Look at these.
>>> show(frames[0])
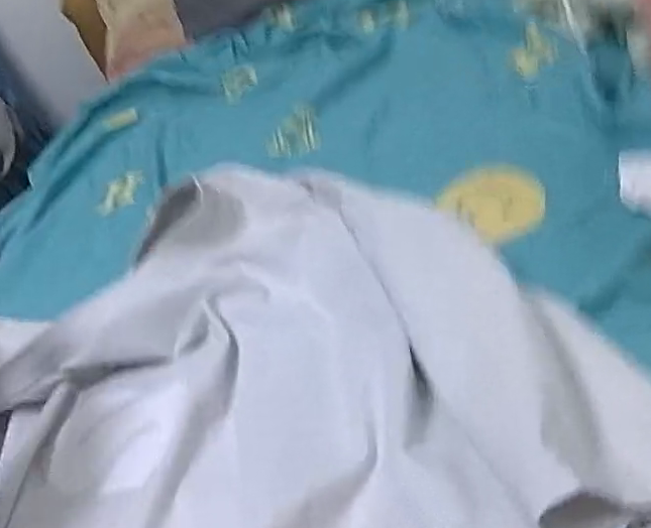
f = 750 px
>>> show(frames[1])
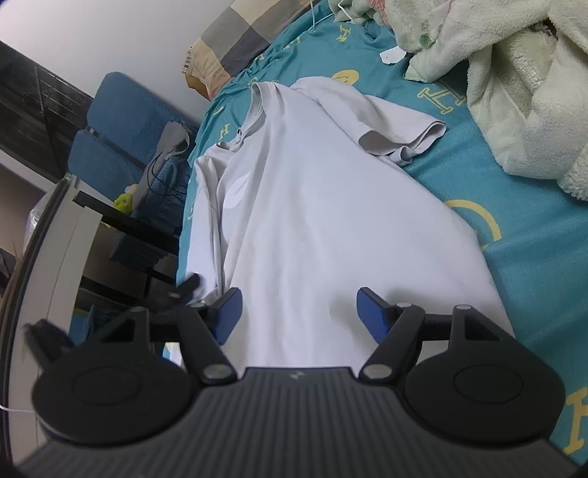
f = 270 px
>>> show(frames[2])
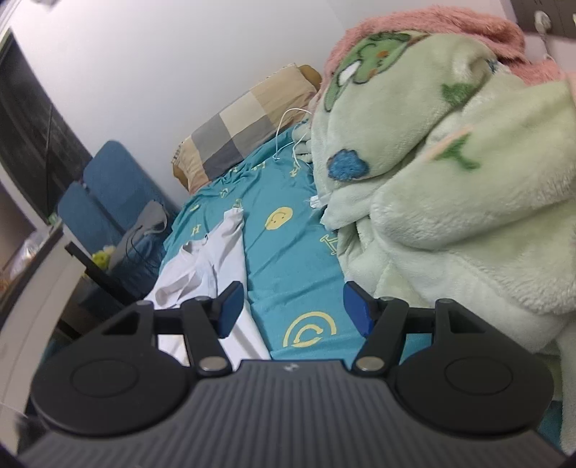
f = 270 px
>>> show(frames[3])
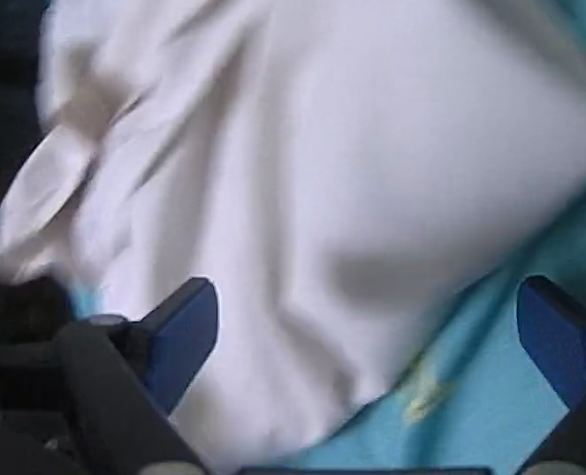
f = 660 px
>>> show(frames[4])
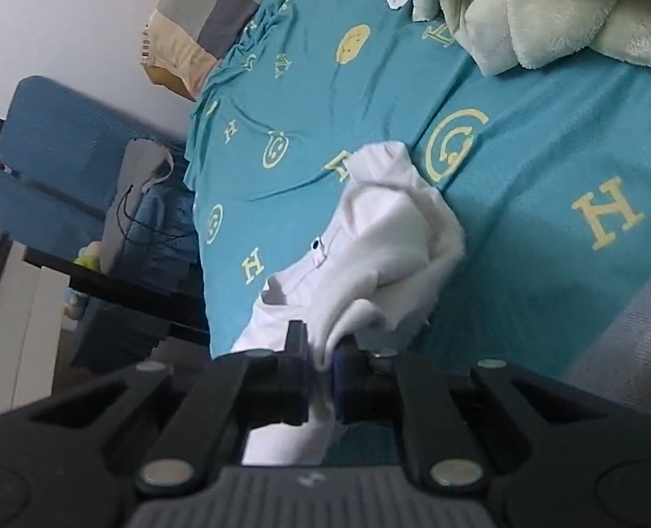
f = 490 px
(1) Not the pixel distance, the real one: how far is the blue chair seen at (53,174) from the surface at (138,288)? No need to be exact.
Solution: About 0.71 m.
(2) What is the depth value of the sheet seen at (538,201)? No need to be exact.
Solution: About 0.34 m.
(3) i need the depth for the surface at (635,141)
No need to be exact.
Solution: About 0.28 m.
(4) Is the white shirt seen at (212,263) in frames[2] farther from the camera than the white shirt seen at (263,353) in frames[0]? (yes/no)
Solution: Yes.
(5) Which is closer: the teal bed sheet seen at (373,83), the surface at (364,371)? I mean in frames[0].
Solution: The surface at (364,371).
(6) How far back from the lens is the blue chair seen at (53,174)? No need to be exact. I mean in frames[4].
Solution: About 1.54 m.
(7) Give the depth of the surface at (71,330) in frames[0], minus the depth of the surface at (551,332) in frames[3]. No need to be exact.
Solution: 0.29 m.
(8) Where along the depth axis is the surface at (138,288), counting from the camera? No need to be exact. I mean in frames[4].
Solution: About 1.18 m.
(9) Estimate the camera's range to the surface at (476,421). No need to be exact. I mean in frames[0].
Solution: About 0.25 m.
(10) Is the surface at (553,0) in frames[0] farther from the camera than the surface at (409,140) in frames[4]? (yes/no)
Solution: Yes.
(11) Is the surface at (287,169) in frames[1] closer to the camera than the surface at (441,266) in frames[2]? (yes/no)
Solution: No.
